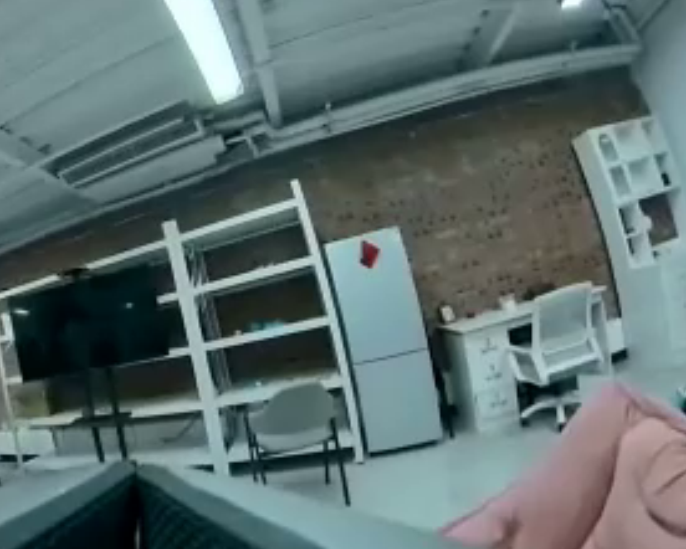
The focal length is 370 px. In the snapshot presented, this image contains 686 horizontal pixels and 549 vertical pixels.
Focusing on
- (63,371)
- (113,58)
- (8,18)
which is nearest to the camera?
(8,18)

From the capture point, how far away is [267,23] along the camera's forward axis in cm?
224.2

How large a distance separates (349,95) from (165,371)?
309.7 centimetres

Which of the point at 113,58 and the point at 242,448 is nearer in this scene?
the point at 113,58

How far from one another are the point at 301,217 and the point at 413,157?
4.506 ft

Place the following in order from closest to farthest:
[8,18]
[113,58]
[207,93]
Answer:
[8,18] < [113,58] < [207,93]

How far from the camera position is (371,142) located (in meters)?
3.516

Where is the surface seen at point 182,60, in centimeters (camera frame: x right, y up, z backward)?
(-92.5, 146.3, -219.0)

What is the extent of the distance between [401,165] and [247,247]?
1.535m

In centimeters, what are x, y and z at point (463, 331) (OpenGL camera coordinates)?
(84.3, -38.0, -283.7)

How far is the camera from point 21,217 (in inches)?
114.92

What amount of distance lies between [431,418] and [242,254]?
6.467ft

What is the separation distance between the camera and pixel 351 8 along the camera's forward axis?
7.980 feet

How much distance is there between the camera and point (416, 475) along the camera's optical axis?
232.9 centimetres

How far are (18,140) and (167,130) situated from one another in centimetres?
118.2

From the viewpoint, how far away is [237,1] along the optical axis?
171.7 centimetres

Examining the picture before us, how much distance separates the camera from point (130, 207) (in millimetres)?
3241

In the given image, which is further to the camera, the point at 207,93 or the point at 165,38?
the point at 207,93

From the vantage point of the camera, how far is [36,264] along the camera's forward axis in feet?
10.028

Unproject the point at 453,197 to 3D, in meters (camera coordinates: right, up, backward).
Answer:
(0.969, 0.646, -3.532)

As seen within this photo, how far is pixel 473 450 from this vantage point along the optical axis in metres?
2.537

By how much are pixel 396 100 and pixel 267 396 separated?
248.8 cm

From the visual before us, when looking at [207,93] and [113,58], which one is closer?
[113,58]
